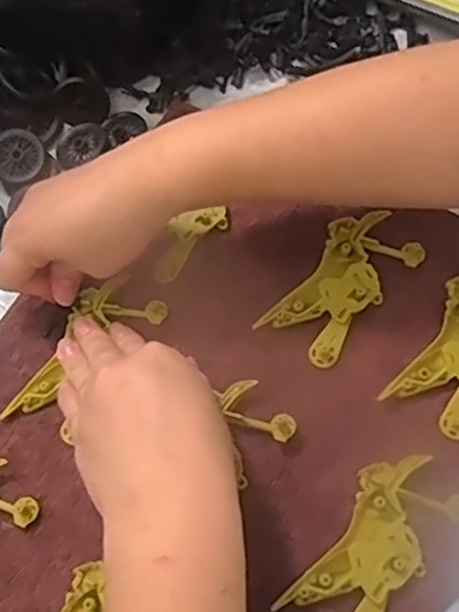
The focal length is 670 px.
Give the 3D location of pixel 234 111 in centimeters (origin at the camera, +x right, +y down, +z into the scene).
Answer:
(0.2, -9.7, 33.3)

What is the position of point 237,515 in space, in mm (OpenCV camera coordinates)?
(3, 85, 273)

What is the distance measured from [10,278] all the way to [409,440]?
0.240 meters

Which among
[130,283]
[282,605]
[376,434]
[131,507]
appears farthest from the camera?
[130,283]

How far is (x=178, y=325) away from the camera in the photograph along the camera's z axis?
1.319 ft

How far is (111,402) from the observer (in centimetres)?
30.0

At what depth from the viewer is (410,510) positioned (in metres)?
0.346

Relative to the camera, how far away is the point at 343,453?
0.371 metres

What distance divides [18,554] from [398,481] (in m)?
0.204

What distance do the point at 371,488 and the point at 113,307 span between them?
0.181 meters

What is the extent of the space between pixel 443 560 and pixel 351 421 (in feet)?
0.275

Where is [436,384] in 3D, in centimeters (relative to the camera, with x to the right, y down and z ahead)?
(11.4, 4.4, 37.3)

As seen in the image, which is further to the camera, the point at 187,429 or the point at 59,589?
the point at 59,589

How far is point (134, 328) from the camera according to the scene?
396mm

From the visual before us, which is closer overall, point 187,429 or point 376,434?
point 187,429

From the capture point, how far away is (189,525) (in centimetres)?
26.2

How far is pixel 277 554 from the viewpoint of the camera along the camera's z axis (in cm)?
34.6

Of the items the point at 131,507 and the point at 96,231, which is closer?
the point at 131,507

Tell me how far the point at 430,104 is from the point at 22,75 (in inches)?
11.39

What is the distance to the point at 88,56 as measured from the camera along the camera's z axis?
51.3 centimetres

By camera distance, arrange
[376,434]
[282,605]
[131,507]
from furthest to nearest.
1. [376,434]
2. [282,605]
3. [131,507]

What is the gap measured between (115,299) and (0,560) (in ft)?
0.521

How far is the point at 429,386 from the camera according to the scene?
1.221ft
